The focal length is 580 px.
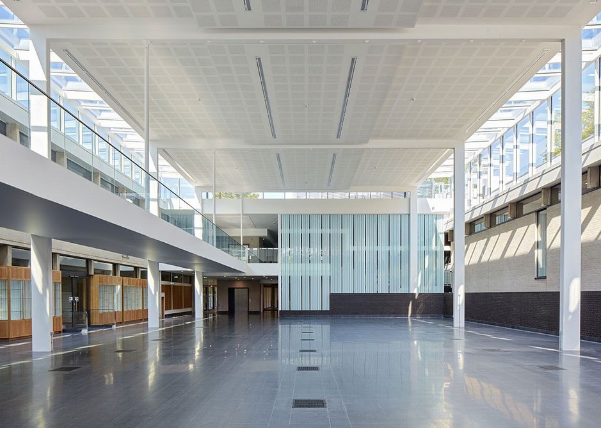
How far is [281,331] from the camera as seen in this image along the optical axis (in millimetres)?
20156

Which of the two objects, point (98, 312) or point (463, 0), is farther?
point (98, 312)

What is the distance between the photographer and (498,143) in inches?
951

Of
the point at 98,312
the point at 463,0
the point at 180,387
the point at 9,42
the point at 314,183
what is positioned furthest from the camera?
the point at 314,183

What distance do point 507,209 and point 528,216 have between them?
107 inches

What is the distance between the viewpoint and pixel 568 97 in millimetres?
13148

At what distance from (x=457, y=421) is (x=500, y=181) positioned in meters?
19.2

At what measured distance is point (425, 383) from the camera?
8.44 metres

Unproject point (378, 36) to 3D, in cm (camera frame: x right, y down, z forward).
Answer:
(162, -367, 1212)

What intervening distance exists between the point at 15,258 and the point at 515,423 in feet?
51.6

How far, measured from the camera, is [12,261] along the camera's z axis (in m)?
17.3

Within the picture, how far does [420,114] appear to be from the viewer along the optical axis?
60.1 ft

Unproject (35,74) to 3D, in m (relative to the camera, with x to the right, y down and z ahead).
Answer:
(-5.33, -2.80, 11.74)

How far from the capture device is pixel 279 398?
7.36 m

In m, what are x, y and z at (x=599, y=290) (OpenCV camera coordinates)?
(7.58, 1.94, 14.80)

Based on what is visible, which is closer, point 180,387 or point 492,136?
point 180,387

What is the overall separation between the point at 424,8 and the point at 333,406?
8.16 meters

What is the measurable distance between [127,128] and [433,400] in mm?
18556

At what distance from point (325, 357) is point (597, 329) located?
7.57 m

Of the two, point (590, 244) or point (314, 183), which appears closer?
point (590, 244)

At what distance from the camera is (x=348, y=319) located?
29516mm

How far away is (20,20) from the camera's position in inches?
503

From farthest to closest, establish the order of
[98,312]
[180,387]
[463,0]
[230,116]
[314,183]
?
[314,183]
[98,312]
[230,116]
[463,0]
[180,387]
